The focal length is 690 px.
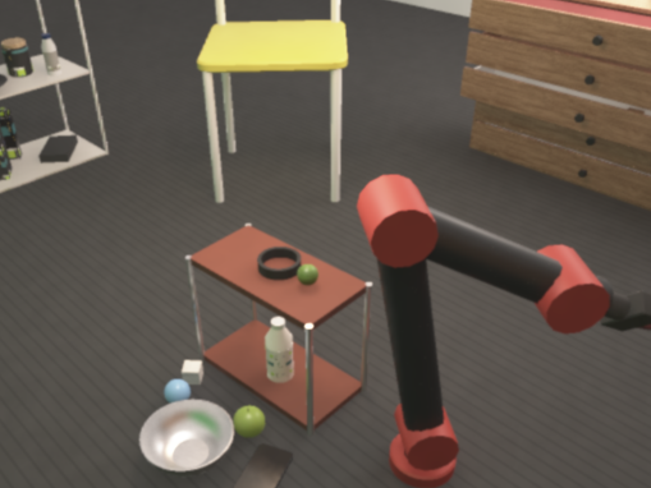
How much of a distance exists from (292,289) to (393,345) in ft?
0.928

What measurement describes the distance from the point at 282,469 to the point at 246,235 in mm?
516

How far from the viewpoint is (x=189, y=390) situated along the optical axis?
1492 mm

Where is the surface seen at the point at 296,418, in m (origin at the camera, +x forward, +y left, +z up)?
(1.447, 0.062, -0.372)

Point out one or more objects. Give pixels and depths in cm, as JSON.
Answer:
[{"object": "bowl", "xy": [187, 437], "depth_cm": 141.2}, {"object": "phone", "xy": [260, 479], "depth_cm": 131.9}, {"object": "block", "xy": [192, 372], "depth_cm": 153.1}]

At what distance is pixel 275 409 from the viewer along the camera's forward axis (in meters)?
1.490

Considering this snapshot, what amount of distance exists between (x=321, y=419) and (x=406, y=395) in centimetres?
28.9

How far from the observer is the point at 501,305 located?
1808 millimetres

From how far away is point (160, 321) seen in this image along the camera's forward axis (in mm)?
1747

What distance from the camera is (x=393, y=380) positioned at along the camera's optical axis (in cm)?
157.2

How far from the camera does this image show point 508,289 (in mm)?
1085

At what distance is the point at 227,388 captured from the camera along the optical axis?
1.542 metres

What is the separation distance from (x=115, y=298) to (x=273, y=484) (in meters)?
0.768

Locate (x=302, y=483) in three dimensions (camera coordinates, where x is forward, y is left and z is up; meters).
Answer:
(1.323, 0.044, -0.470)

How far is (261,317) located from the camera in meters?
1.763
